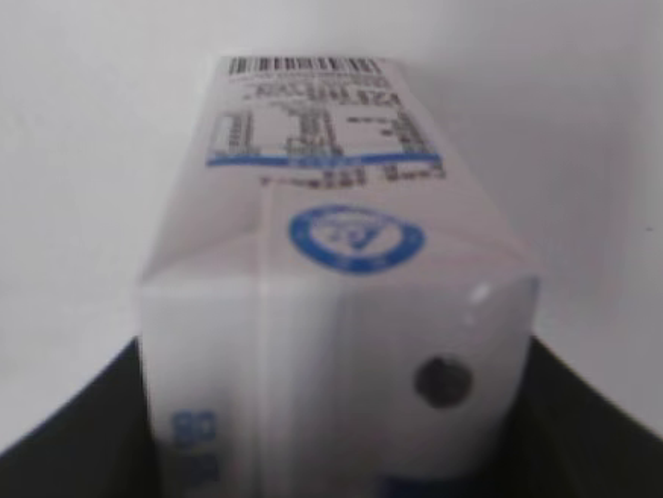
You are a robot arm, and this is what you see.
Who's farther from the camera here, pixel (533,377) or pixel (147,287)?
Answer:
Pixel (533,377)
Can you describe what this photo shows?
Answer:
A white box-shaped carton with blue markings, small dark print and a barcode fills the middle of the view, slightly blurred. It rests on or in front of a plain pale surface. Dark shapes, probably parts of the gripper, sit at the lower left and lower right edges.
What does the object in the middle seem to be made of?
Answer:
Coated paperboard
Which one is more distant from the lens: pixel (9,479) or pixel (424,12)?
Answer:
Pixel (424,12)
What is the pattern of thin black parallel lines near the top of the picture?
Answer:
A barcode
